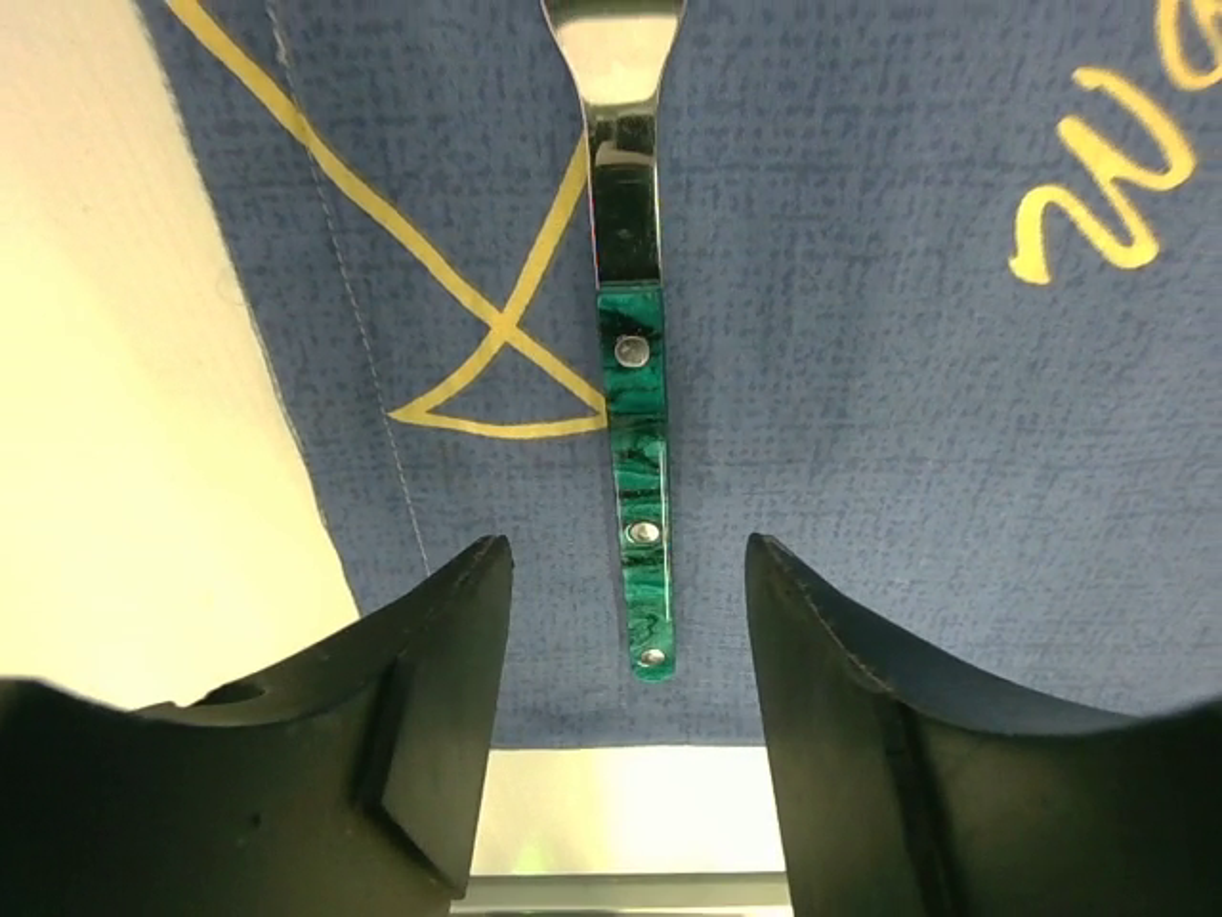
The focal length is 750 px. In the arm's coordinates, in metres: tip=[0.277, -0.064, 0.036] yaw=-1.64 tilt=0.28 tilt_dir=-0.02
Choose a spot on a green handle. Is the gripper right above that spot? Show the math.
Green handle: at (631, 478)
Where the gripper would land: (627, 507)
Offset right in the image: about 0.000 m
Offset up in the image: about 0.008 m
Image right, in the arm's axes = (cos(yaw), sin(yaw)) = (cos(-1.64), sin(-1.64)) = (-0.069, -0.998)
Image up, in the arm's axes = (-sin(yaw), cos(yaw)) = (0.998, -0.069)
Move = offset right * image right + offset up * image up = 0.000 * (-0.069, -0.998) + 0.008 * (0.998, -0.069) = (0.008, -0.001) m
Goal = tip + move = (0.277, -0.064) + (0.008, -0.001) = (0.285, -0.065) m
Length of the move = sqrt(0.008^2 + (-0.001)^2) = 0.008 m
Lined up (within 0.02 m)? 0.008 < 0.02, so yes
